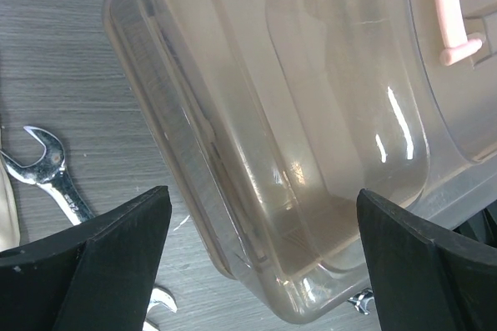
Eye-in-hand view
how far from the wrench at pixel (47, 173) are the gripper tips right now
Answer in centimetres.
Estimated at 23.2cm.

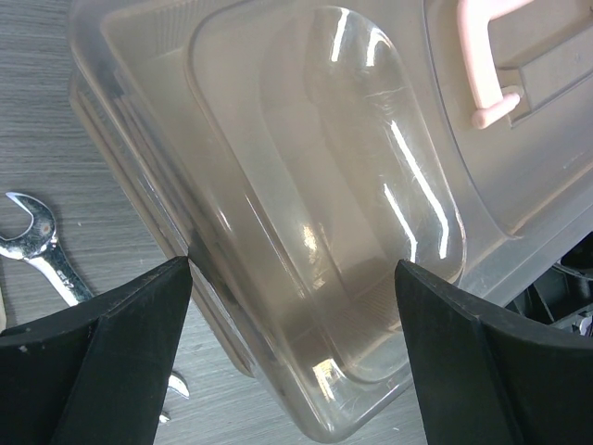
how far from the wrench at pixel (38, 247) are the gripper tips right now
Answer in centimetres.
Estimated at 23.2cm.

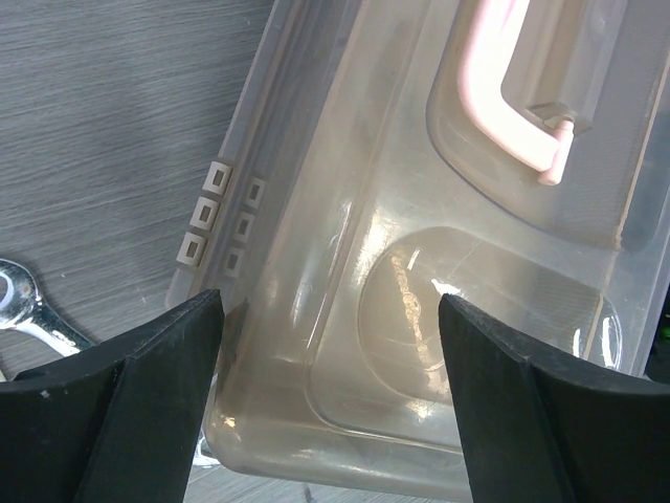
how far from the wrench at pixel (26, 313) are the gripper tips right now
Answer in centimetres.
Estimated at 24.7cm.

